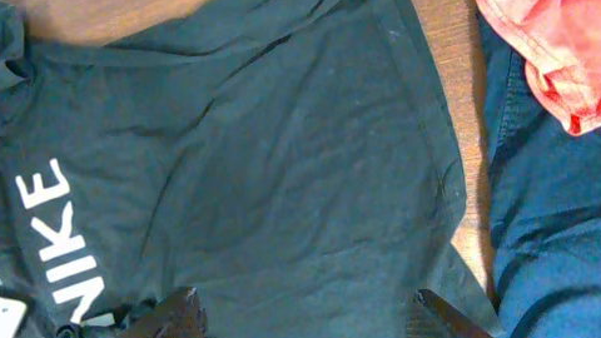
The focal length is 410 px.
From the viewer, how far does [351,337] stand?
16.88 inches

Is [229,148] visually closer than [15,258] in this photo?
Yes

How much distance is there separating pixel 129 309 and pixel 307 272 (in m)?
0.239

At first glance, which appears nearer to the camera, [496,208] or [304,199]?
[496,208]

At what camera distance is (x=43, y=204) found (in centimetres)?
54.6

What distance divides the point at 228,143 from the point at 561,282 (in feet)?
1.169

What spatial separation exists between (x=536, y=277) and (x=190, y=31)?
0.443 meters

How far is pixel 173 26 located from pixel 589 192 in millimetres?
467

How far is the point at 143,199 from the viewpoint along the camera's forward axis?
0.501 meters

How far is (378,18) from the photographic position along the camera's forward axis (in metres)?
0.415

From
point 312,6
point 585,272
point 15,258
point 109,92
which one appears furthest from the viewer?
point 15,258

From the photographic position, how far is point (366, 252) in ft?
1.386

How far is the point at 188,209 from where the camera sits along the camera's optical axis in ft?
1.584

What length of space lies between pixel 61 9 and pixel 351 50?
0.397 m

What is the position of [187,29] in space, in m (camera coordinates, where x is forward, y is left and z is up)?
(0.479, 0.134, 0.166)

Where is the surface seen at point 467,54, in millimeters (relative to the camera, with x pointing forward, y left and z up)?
(392, -163, 112)

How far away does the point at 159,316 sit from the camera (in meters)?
0.077

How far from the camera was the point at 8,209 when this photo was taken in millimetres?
563

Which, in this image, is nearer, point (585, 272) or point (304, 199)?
point (585, 272)

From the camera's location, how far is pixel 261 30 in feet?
1.485

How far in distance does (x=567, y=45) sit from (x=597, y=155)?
3.89 inches

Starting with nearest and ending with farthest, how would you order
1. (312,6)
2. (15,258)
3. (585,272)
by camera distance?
(585,272) < (312,6) < (15,258)

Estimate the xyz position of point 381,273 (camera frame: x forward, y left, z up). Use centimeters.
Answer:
(41.8, -8.3, -10.7)
